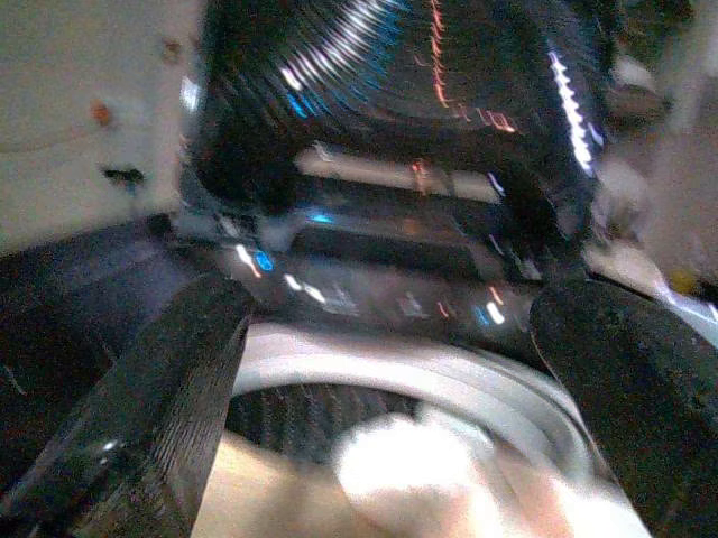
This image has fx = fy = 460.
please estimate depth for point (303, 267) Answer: 47.5cm or so.
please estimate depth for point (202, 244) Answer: 46.4cm or so.
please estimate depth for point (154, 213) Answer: 46.3cm or so.
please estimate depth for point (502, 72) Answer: 46.6cm or so.
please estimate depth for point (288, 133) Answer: 46.4cm or so.
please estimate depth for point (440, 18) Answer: 46.5cm or so.
